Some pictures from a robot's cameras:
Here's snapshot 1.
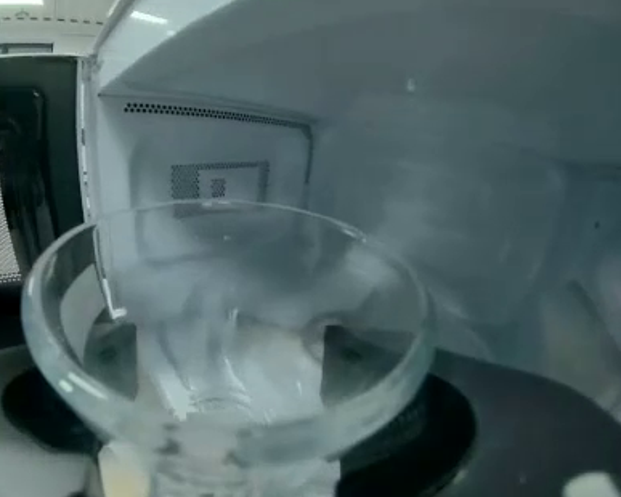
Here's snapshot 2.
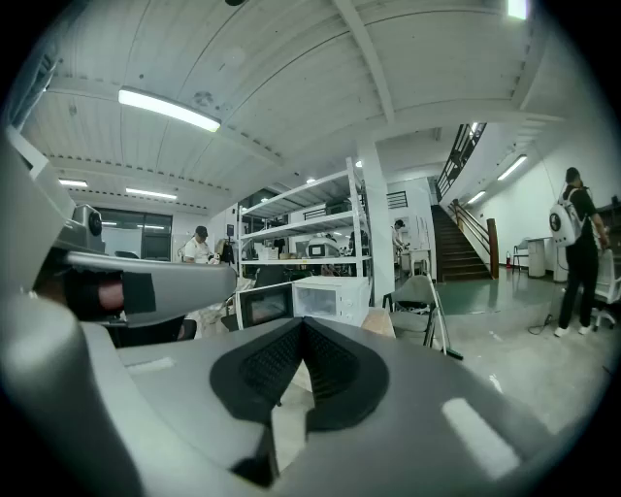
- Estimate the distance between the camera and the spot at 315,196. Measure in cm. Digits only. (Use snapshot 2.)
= 188.9
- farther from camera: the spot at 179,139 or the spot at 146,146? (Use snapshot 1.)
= spot at 179,139
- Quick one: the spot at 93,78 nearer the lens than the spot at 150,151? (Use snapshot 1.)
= yes
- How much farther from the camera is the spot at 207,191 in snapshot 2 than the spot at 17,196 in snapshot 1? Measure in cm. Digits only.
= 300.9
